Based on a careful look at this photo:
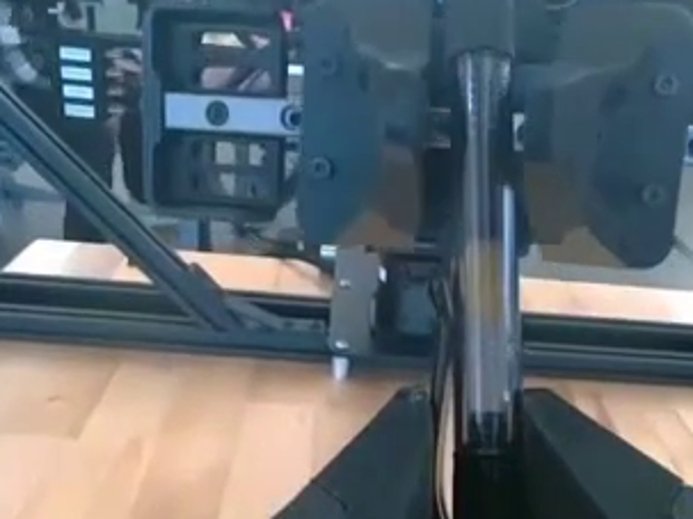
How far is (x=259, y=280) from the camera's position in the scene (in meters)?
0.647

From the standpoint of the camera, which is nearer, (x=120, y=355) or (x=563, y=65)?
(x=563, y=65)

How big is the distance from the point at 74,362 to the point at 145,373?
51 mm

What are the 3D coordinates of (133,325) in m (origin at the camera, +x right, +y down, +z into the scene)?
(-0.153, 0.049, 0.546)

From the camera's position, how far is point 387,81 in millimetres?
110

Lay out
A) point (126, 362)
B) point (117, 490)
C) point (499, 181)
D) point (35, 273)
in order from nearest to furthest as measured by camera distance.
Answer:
point (499, 181)
point (117, 490)
point (126, 362)
point (35, 273)

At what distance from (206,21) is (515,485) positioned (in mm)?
147

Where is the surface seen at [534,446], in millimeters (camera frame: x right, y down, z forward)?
(24, 24, 90)

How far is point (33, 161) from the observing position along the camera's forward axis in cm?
49.0

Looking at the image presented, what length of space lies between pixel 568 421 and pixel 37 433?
1.395 ft

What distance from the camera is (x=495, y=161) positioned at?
104 mm

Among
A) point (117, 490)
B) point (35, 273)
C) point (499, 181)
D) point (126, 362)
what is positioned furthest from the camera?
point (35, 273)

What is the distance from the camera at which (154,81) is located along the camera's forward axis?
19.6cm

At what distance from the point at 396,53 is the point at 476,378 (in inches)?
1.96

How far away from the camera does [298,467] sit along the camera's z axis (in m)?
0.434

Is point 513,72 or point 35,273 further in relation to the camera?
point 35,273

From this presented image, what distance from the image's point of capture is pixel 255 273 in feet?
2.175

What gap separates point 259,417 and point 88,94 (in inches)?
60.53

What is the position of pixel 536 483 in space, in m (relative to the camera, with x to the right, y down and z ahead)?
(0.024, 0.028, 0.089)

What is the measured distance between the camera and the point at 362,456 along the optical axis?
0.079m

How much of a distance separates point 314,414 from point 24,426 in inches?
6.91

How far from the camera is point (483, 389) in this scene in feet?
0.311
